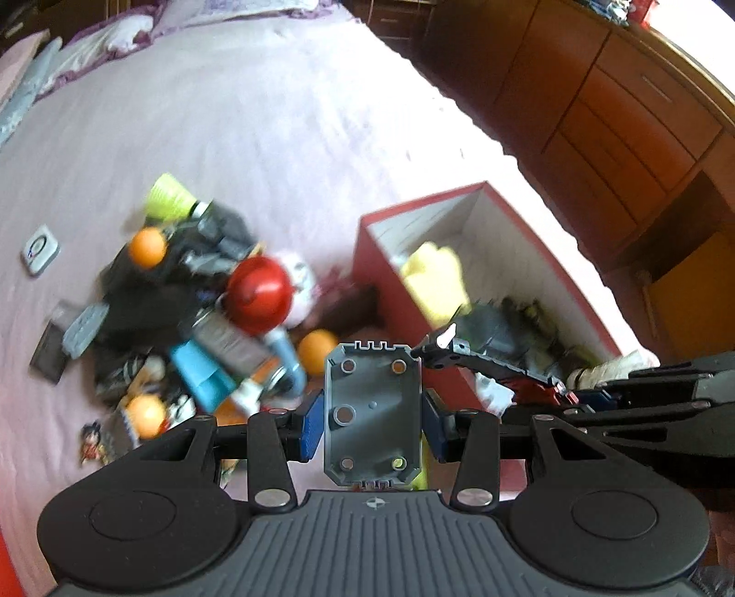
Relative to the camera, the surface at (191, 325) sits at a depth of 27.9 centimetres.
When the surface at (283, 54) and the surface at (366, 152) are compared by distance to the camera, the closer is the surface at (366, 152).
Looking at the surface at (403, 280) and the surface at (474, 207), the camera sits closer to the surface at (403, 280).
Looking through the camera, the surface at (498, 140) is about 139.7 centimetres away.
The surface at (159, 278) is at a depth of 28.7 centimetres.
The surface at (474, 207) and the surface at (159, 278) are 35.8 centimetres apart.
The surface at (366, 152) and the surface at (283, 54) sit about 49.8 centimetres from each other.
